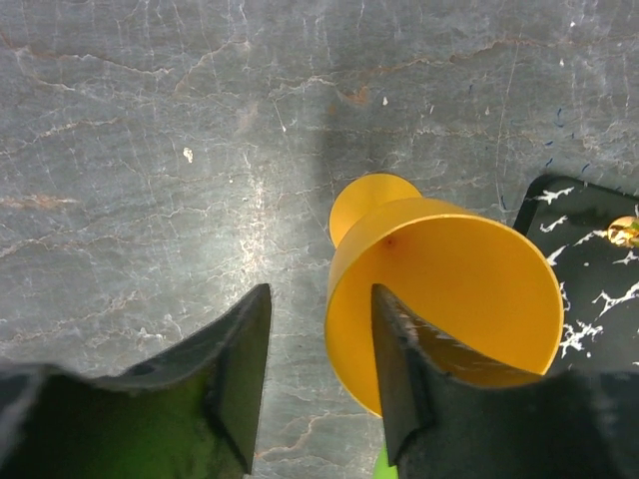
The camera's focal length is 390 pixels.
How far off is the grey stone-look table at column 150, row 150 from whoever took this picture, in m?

It's roughly 0.278 m from the lens.

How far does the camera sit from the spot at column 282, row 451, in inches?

The depth is 13.7 in.

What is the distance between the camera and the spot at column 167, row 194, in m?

Around 0.286 m.

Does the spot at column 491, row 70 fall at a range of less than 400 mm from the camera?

Yes

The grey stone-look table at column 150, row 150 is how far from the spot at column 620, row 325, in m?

Close to 0.377 m.

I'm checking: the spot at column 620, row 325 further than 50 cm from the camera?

No

